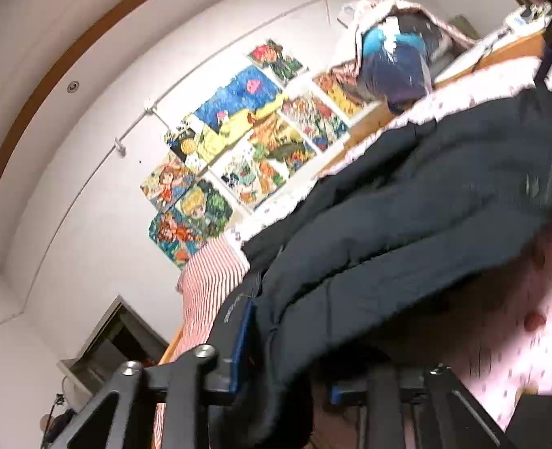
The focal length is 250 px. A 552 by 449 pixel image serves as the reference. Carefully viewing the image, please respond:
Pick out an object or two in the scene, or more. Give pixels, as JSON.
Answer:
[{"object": "jacket", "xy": [408, 209]}, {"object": "red striped pillow", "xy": [210, 282]}]

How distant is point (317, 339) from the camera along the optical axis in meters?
0.072

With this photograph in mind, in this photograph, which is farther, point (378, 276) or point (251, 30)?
point (251, 30)

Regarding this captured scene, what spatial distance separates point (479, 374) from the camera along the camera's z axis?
0.278 feet

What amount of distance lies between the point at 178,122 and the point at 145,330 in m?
1.369

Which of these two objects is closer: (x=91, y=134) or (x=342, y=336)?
(x=342, y=336)

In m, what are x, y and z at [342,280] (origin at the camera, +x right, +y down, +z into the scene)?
(0.023, 0.019, 0.084)

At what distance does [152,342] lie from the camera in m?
1.443

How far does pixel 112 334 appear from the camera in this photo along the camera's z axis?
1.457m

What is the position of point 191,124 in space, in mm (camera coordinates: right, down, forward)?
(-513, -612, 1380)

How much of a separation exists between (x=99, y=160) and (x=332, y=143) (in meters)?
1.524

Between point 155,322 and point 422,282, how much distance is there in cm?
172.7

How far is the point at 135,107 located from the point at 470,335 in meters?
1.822

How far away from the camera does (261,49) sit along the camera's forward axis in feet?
4.532

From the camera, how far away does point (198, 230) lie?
1.424m

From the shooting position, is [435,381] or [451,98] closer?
[435,381]

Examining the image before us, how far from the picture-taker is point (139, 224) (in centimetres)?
138.9

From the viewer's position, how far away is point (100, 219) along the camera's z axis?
4.451 feet
